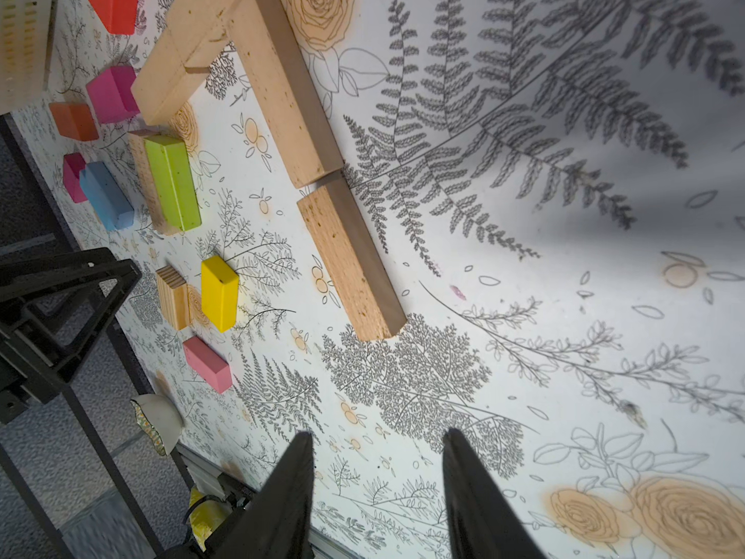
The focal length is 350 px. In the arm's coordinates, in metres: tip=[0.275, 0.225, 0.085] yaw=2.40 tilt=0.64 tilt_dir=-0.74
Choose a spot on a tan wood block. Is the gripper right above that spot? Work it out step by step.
Tan wood block: pixel (329, 210)
Where the gripper would land: (482, 312)
Offset right in the picture ≈ -0.071 m
Offset up in the picture ≈ 0.032 m
Picture right, in the arm's axes = (cos(yaw), sin(yaw)) = (cos(2.40), sin(2.40)) = (-0.737, 0.675)
Picture up, in the arm's axes = (-sin(yaw), cos(yaw)) = (-0.675, -0.737)
Move = offset right · picture right + offset up · picture up = -0.071 · (-0.737, 0.675) + 0.032 · (-0.675, -0.737) = (0.031, -0.072) m
New position = tip + move = (0.275, 0.225) + (0.031, -0.072) = (0.306, 0.153) m
Length of the move = √(0.031² + (-0.072)²) = 0.078 m
Lined up (within 0.02 m)? 0.078 ≥ 0.02, so no
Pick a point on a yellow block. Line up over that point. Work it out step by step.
Yellow block: pixel (220, 281)
Where the gripper would land: (482, 312)
Offset right in the picture ≈ -0.189 m
Offset up in the picture ≈ -0.046 m (measured parallel to the ground, though from here the point appears above the landing spot)
Picture right, in the arm's axes = (cos(yaw), sin(yaw)) = (cos(2.40), sin(2.40)) = (-0.737, 0.675)
Picture up, in the arm's axes = (-sin(yaw), cos(yaw)) = (-0.675, -0.737)
Move = offset right · picture right + offset up · picture up = -0.189 · (-0.737, 0.675) + (-0.046) · (-0.675, -0.737) = (0.170, -0.094) m
New position = tip + move = (0.275, 0.225) + (0.170, -0.094) = (0.445, 0.131) m
Length of the move = √(0.170² + (-0.094)²) = 0.194 m
Lined up already (within 0.02 m)? 0.194 ≥ 0.02, so no
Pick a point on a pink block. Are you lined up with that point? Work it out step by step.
Pink block: pixel (110, 88)
Where the gripper would land: (482, 312)
Offset right in the picture ≈ -0.281 m
Offset up in the picture ≈ 0.075 m
Picture right, in the arm's axes = (cos(yaw), sin(yaw)) = (cos(2.40), sin(2.40)) = (-0.737, 0.675)
Picture up, in the arm's axes = (-sin(yaw), cos(yaw)) = (-0.675, -0.737)
Move = offset right · picture right + offset up · picture up = -0.281 · (-0.737, 0.675) + 0.075 · (-0.675, -0.737) = (0.156, -0.245) m
New position = tip + move = (0.275, 0.225) + (0.156, -0.245) = (0.431, -0.020) m
Length of the move = √(0.156² + (-0.245)²) = 0.290 m
Lined up (within 0.02 m)? 0.290 ≥ 0.02, so no
